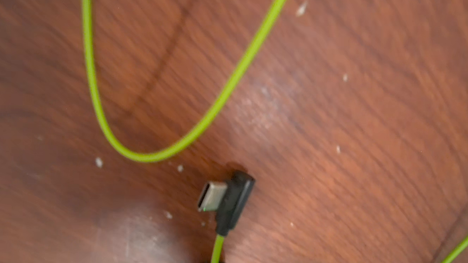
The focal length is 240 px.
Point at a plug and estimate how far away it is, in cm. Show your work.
Position in the image: (224, 196)
Edges: (202, 190), (243, 208)
Span in the image = √((243 − 202)² + (208 − 190)²) = 45 px
Physical span ≈ 1.4 cm
Depth = focal length × physical span ÷ span in the image = 240 × 1.4 ÷ 45 = 7.5 cm
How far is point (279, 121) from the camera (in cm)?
7.3
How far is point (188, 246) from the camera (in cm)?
8.8
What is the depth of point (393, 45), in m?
0.069
